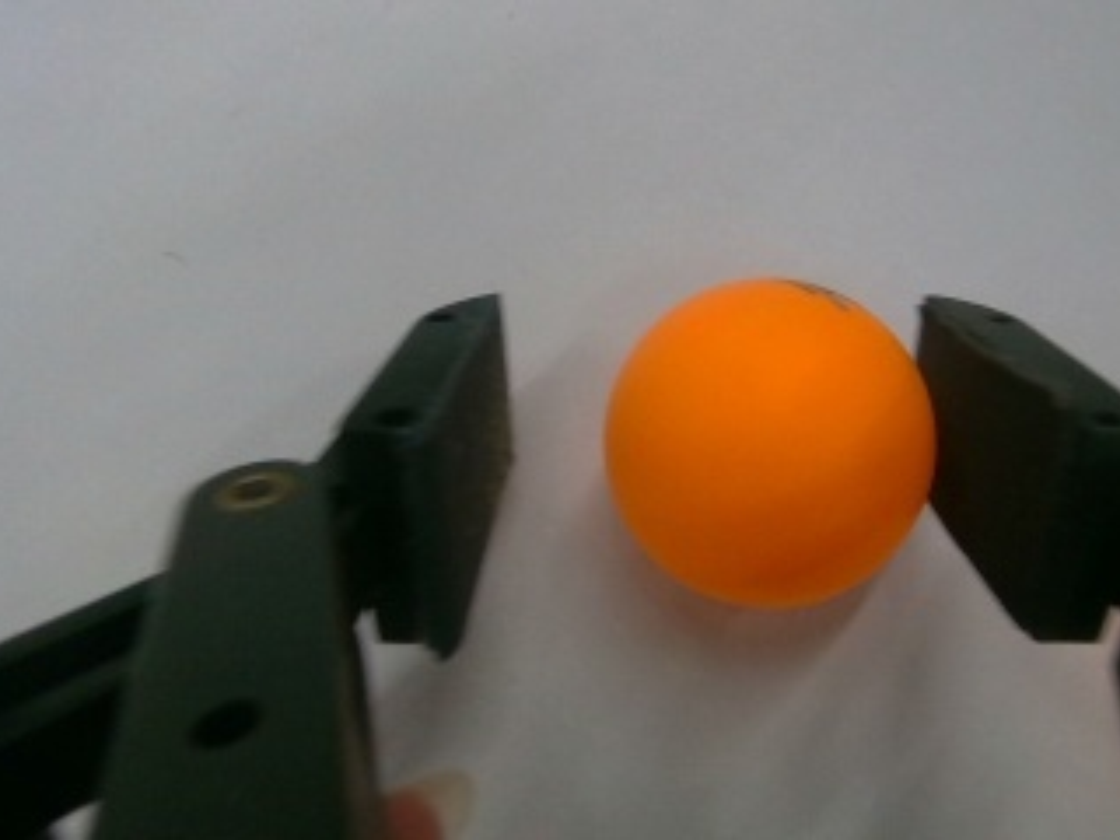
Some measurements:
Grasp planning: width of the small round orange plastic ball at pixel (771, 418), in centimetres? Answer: 3.5 cm
